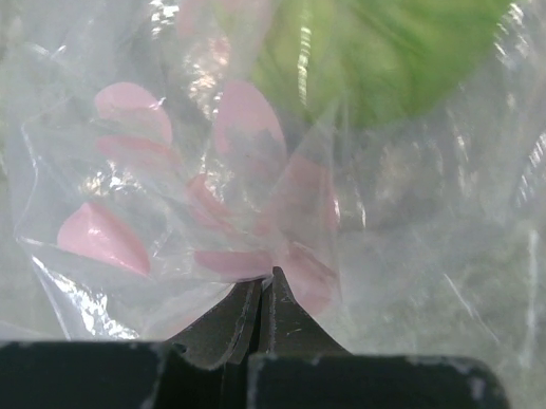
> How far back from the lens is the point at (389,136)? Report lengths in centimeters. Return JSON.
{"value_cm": 20.0}
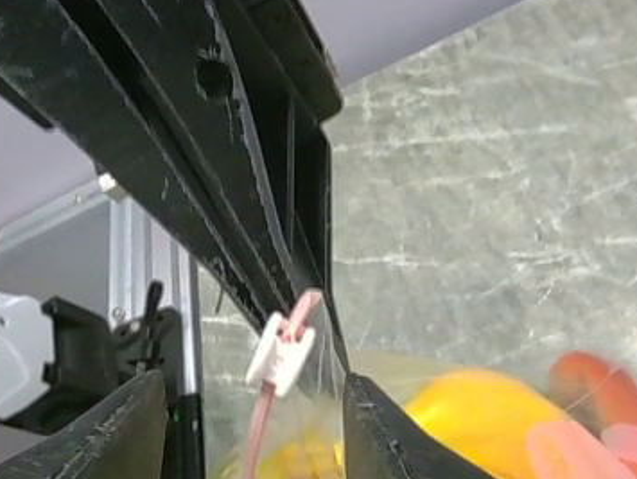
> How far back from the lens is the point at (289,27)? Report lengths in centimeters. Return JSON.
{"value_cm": 18.6}
